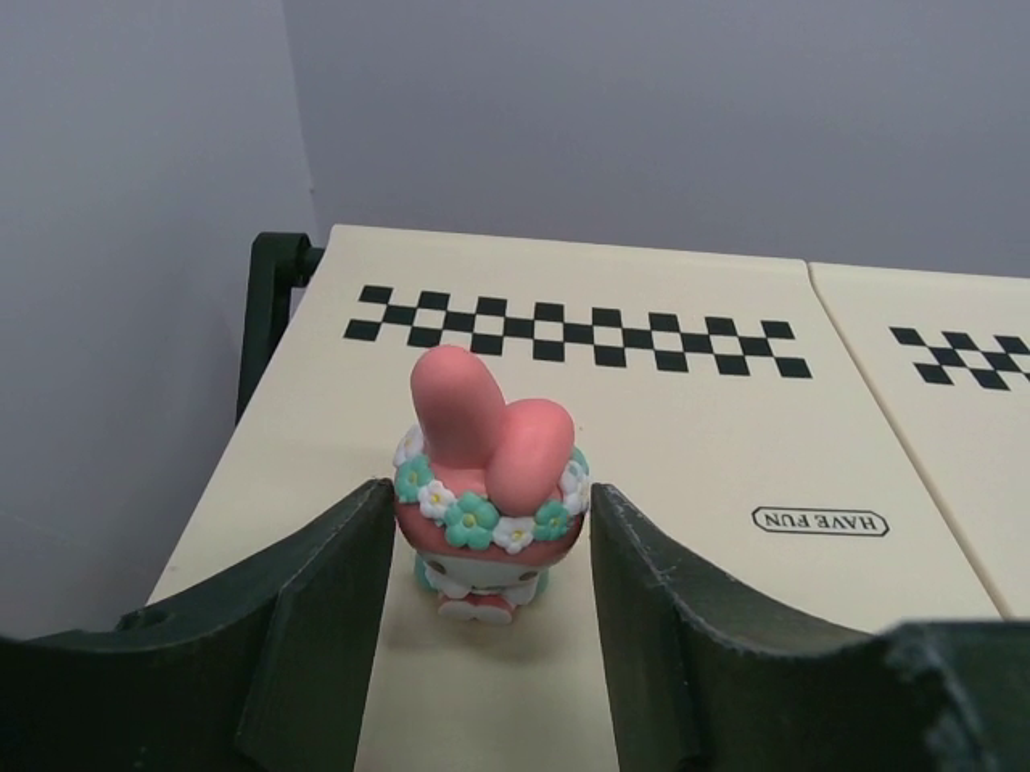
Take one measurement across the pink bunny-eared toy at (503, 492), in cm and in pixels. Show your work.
Actual span ≈ 4.1 cm
Edge pixels: (396, 471), (586, 509)
Apparent span = √((586 - 396)² + (509 - 471)²) = 194 px
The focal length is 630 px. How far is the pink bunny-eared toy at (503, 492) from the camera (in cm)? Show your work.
Depth = focal length × actual span / apparent span = 630 × 4.1 / 194 = 13.3 cm
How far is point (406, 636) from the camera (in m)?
0.157
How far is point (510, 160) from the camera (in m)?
0.410
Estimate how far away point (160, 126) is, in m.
0.260
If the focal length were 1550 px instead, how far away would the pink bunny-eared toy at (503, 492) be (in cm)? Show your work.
Depth = focal length × actual span / apparent span = 1550 × 4.1 / 194 = 32.8 cm
